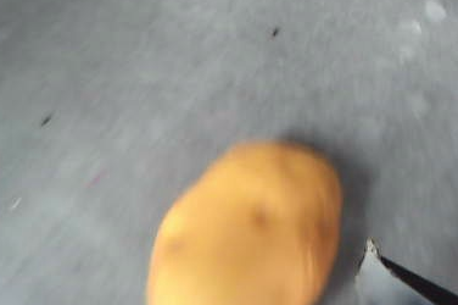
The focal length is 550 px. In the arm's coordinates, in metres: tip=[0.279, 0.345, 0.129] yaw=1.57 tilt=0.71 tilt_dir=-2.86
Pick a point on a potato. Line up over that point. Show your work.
Potato: at (244, 259)
Where the gripper would land: (205, 282)
Gap right in the picture ≈ 0.014 m
Gap up in the picture ≈ 0.007 m
Picture right, in the arm's axes = (cos(yaw), sin(yaw)) = (cos(1.57), sin(1.57)) = (0.001, 1.000)
Picture up, in the arm's axes = (-sin(yaw), cos(yaw)) = (-1.000, 0.001)
Move = gap right × picture right + gap up × picture up = 0.014 × (0.001, 1.000) + 0.007 × (-1.000, 0.001) = (-0.007, 0.014) m
Target = tip + move = (0.279, 0.345) + (-0.007, 0.014) = (0.272, 0.359) m
Distance to move = √((-0.007)² + 0.014²) = 0.016 m
Lined up before the move (within 0.02 m)? 0.016 < 0.02, so yes
